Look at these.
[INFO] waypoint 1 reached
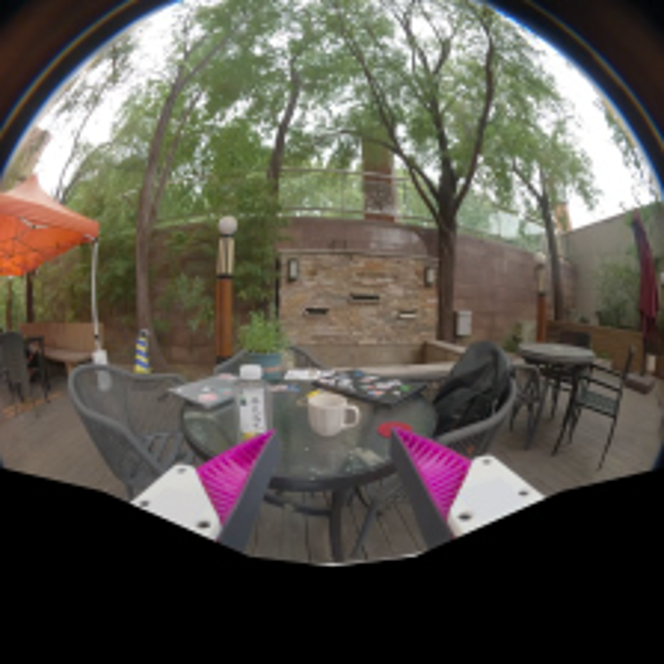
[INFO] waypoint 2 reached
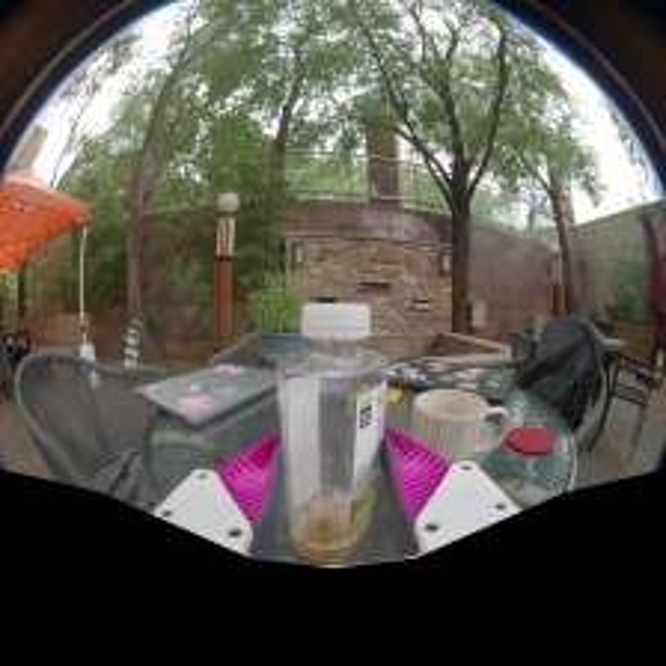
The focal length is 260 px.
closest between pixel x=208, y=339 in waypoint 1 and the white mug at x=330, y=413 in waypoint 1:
The white mug at x=330, y=413 in waypoint 1
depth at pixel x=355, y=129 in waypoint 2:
3.10 m
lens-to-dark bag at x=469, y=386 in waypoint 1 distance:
0.81 m
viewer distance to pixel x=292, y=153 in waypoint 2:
3.08 m
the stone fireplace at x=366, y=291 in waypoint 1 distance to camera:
3.87 m
